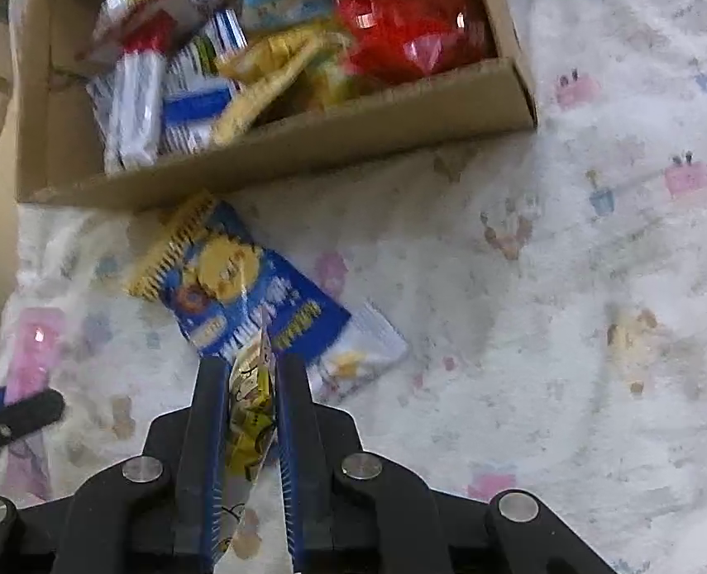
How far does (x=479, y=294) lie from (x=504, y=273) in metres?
0.014

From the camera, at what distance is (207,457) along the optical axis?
79 millimetres

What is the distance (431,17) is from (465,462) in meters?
0.170

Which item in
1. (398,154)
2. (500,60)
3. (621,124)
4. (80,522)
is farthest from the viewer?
(398,154)

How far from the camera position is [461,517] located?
74 mm

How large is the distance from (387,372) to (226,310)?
0.084 m

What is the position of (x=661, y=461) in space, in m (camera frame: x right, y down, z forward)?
(0.110, 0.061, 0.146)

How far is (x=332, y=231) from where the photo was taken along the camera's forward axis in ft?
0.822

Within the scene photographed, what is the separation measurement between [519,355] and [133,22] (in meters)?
0.264

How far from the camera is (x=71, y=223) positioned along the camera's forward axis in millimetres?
379

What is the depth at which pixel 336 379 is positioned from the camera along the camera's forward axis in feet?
0.747

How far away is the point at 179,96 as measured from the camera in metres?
0.261

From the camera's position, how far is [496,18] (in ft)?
0.456

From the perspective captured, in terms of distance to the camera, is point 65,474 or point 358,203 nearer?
point 358,203

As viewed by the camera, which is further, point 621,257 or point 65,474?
point 65,474

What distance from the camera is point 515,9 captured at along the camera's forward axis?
0.231 m

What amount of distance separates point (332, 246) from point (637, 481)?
0.174 meters

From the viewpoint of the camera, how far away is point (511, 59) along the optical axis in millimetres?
141

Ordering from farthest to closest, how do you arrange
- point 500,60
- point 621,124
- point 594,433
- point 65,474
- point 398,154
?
point 65,474 → point 398,154 → point 621,124 → point 594,433 → point 500,60

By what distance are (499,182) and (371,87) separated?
2.73 inches

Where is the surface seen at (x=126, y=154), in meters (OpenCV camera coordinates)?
(-0.121, -0.072, 0.249)

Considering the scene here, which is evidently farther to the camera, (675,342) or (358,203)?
(358,203)

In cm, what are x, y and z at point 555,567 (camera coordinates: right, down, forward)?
(3.0, 4.0, 6.1)
